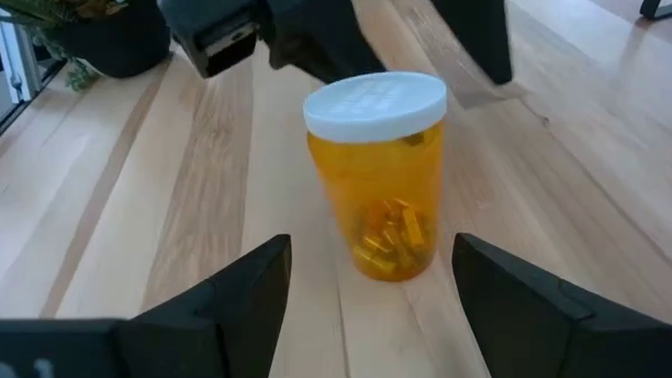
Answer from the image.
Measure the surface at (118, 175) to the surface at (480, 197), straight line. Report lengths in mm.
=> roughly 223 millimetres
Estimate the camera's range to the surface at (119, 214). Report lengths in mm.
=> That's 208 millimetres.
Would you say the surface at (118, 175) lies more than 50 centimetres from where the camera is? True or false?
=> false
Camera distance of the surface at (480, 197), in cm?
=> Roughly 16.3 centimetres.
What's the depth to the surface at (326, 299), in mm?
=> Somewhere near 145 millimetres.
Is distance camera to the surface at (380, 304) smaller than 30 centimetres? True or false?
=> true
